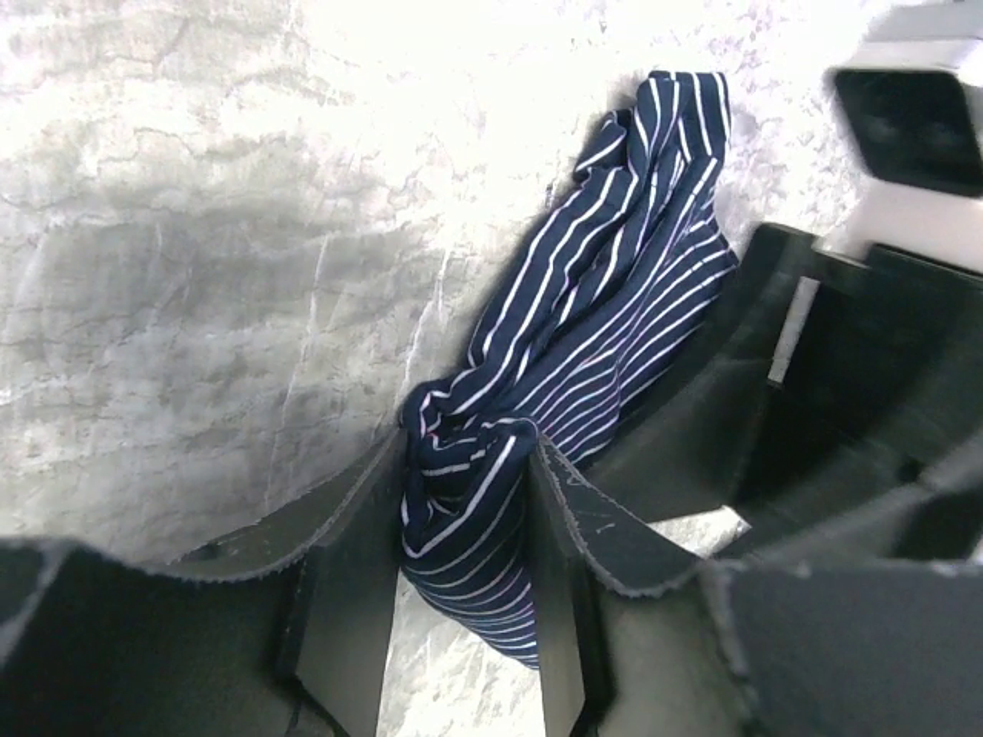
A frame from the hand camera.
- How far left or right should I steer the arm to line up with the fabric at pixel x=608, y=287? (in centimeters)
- Close to 4.0cm to the right.
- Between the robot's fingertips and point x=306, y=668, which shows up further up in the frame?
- The robot's fingertips are further up in the frame.
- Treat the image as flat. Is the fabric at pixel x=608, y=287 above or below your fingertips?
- The fabric at pixel x=608, y=287 appears above the fingertips in the image.
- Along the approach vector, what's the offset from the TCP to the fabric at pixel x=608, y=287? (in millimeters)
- It's 51mm.
